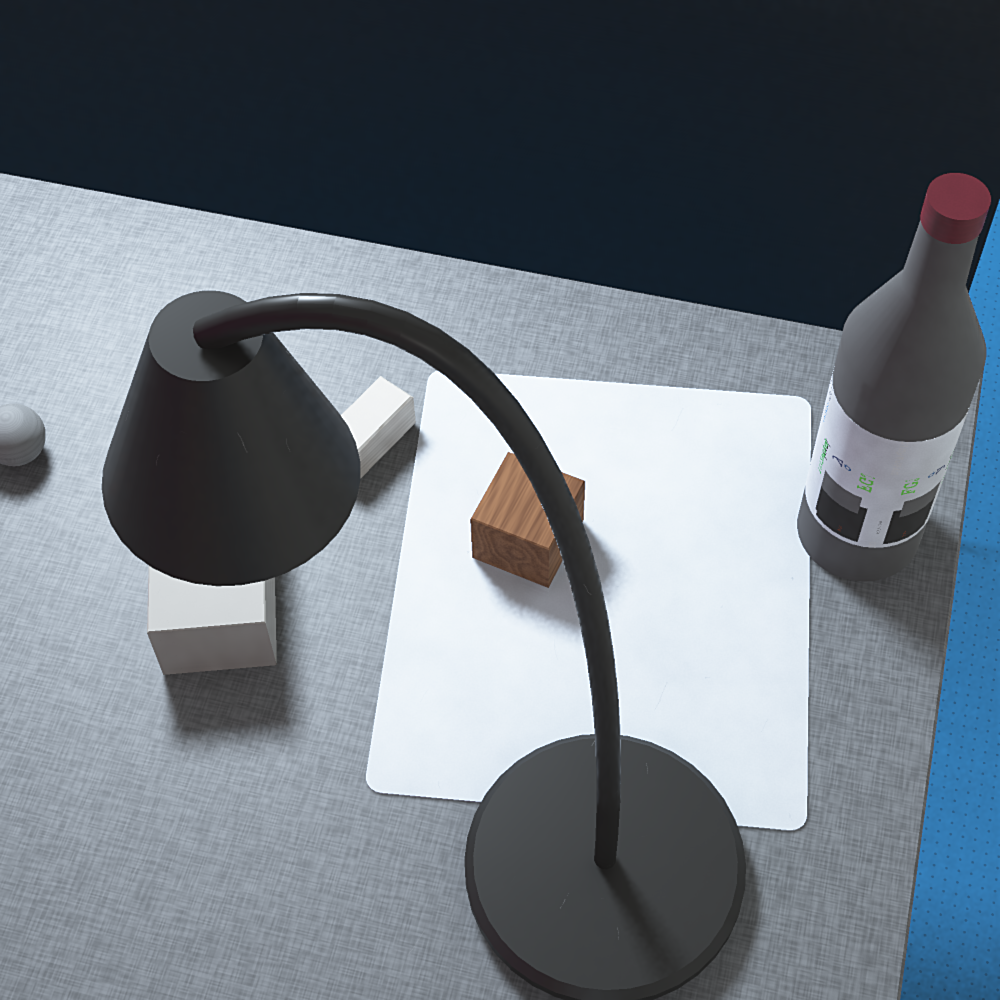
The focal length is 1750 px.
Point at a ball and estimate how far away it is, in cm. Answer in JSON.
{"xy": [20, 434], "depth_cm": 109.1}
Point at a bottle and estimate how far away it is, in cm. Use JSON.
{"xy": [898, 397], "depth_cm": 90.8}
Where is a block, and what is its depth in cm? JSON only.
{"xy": [379, 420], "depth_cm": 109.8}
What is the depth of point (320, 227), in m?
1.62
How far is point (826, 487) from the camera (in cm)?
100.9
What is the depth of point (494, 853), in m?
0.95
